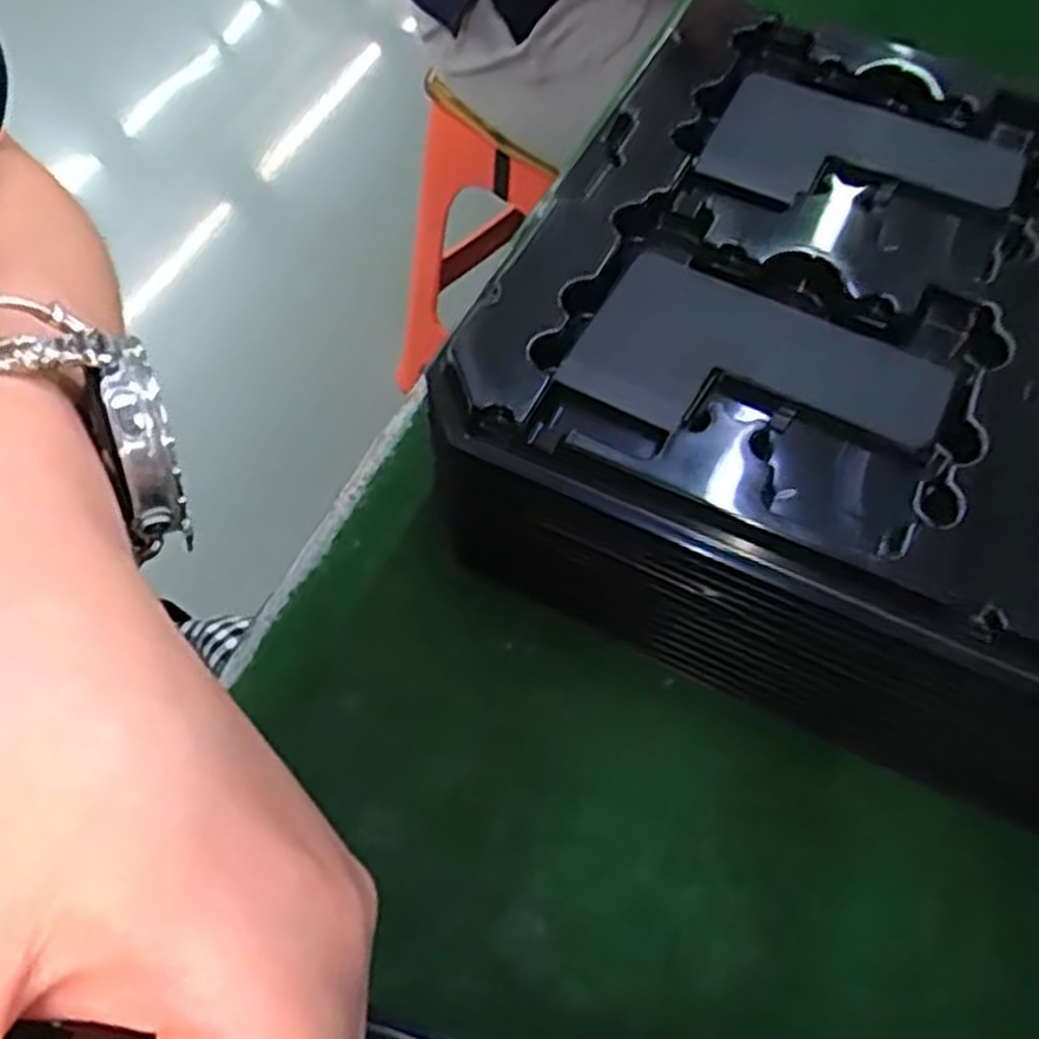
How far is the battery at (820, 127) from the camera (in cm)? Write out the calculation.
Edge pixels: (718, 121), (1008, 208)
Physical span ≈ 9.7 cm
Span in the image = sqrt((1008 - 718)^2 + (208 - 121)^2) = 303 px
Focal length ≈ 920 px
Distance from the camera = focal length * physical span / span in the image = 920 * 9.7 / 303 = 29.5 cm
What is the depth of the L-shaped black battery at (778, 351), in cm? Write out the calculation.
Edge pixels: (595, 314), (930, 445)
Physical span ≈ 9.7 cm
Span in the image = sqrt((930 - 595)^2 + (445 - 314)^2) = 360 px
Distance from the camera = focal length * physical span / span in the image = 920 * 9.7 / 360 = 24.8 cm
